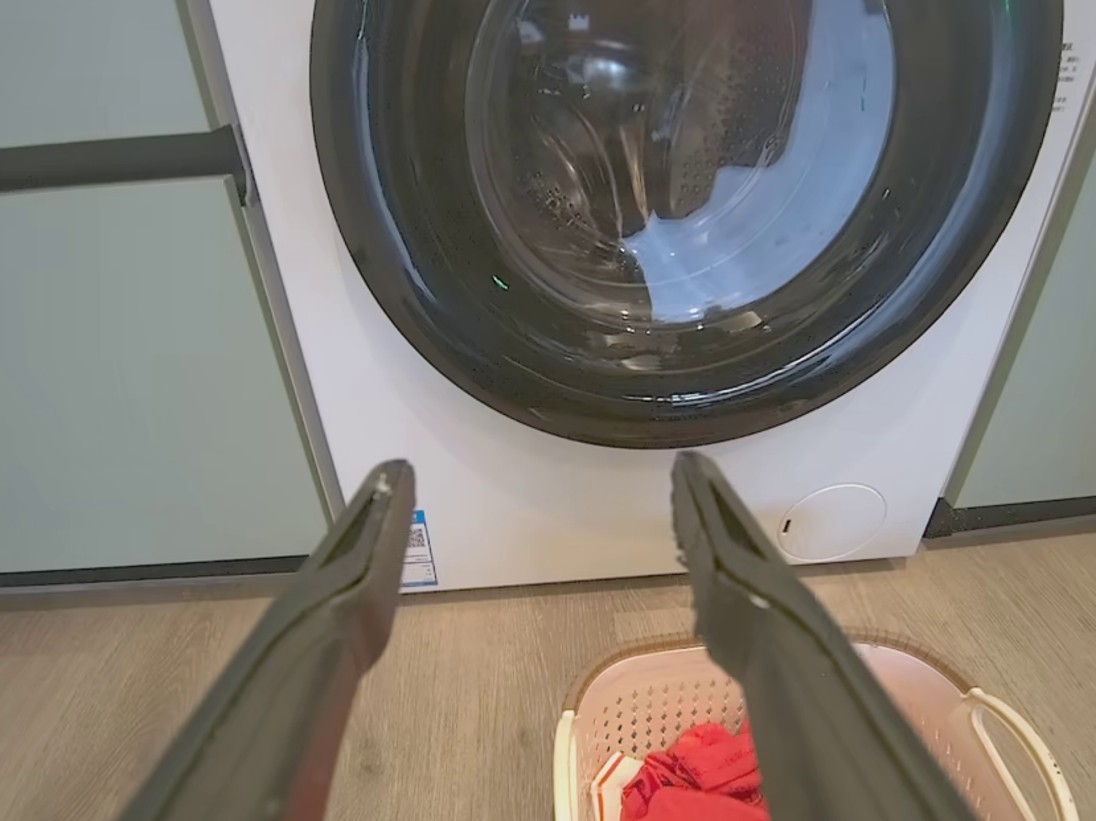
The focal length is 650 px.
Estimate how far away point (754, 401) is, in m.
0.538
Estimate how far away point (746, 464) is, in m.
0.620
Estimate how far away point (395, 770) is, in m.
0.566
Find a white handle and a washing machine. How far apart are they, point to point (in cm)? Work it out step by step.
White handle: at (982, 698), depth ≈ 43.1 cm
Washing machine: at (660, 165), depth ≈ 49.4 cm
Gap in the image plane ≈ 43.6 cm
Depth gap = 49.4 − 43.1 = 6.3 cm
Distance = √(gap in the image plane² + depth gap²) = √(43.6² + 6.3²) = 44.1 cm
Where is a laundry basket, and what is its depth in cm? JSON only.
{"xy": [660, 688], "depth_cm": 50.7}
